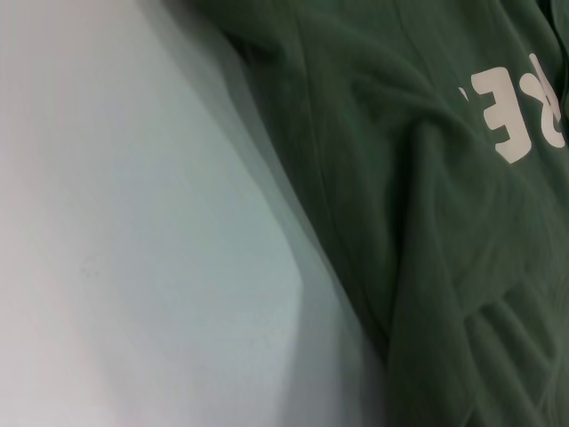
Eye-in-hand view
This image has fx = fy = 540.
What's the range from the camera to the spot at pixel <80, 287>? About 5.7 in.
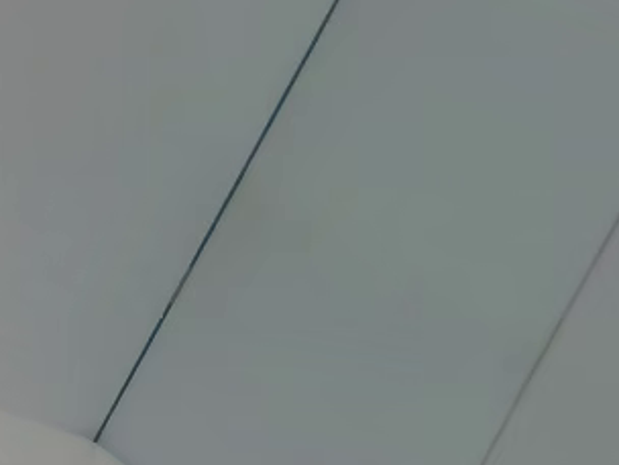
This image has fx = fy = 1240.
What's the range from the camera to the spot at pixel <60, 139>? About 43.3 in.
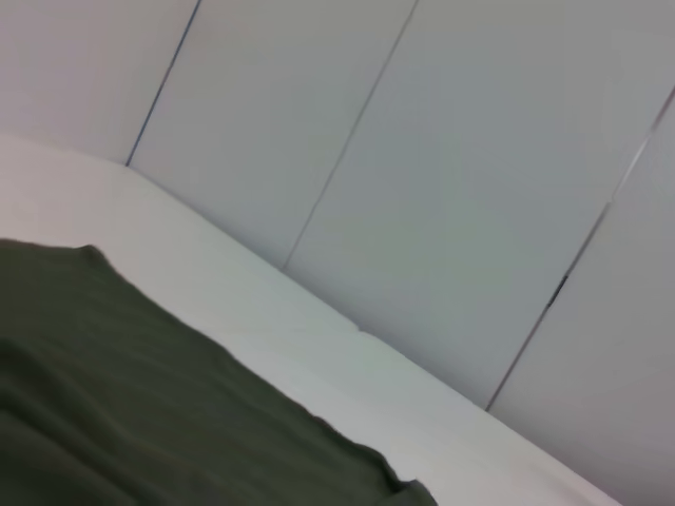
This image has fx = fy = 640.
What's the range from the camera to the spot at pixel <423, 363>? About 36.1 in.
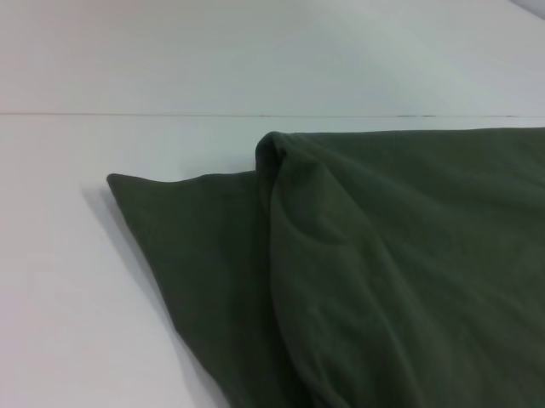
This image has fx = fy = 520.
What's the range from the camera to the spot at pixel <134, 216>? About 11.2 in.
